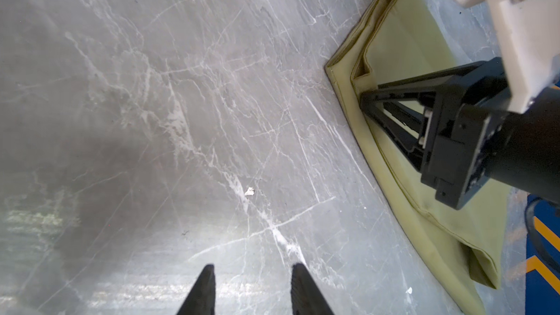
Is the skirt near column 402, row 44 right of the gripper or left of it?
right
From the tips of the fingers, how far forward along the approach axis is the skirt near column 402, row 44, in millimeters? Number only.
210
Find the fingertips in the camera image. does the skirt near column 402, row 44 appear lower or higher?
higher
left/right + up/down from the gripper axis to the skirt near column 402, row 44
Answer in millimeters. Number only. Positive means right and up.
(162, 61)
